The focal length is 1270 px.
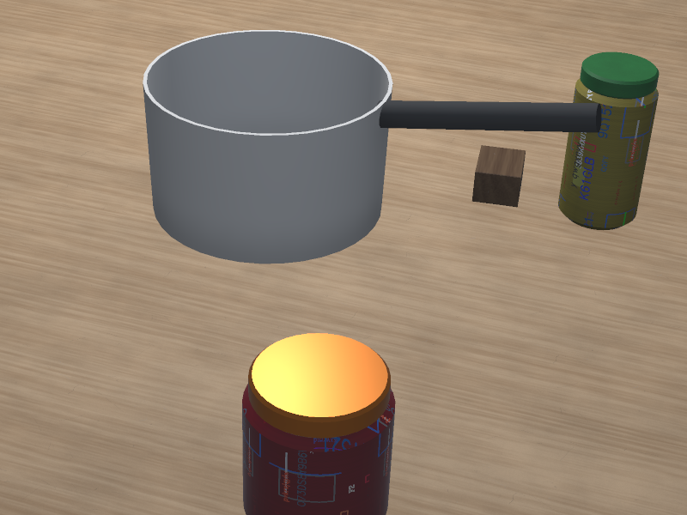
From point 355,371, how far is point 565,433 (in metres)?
0.19

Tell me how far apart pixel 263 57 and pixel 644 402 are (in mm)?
460

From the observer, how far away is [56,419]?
0.83m

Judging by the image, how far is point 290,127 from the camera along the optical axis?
114.8cm

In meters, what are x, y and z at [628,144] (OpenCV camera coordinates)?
(0.227, -0.090, 1.014)

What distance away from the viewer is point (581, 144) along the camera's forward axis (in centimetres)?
102.7

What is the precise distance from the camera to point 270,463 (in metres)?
0.71

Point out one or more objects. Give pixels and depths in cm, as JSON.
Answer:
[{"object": "block", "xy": [498, 176], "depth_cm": 107.8}, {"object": "jar", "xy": [317, 428], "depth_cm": 68.9}]

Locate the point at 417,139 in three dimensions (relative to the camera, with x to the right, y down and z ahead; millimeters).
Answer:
(70, -111, 1190)

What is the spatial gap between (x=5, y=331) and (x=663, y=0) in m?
0.94

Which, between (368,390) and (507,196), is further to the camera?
(507,196)

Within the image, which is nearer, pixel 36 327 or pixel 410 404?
pixel 410 404

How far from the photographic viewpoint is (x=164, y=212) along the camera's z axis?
1.03 metres

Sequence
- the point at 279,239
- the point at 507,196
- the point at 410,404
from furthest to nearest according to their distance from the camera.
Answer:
the point at 507,196 > the point at 279,239 > the point at 410,404

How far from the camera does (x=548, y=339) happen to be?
3.050 ft

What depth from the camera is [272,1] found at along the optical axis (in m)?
1.47

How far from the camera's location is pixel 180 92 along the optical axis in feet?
3.57

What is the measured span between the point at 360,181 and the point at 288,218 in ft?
0.22
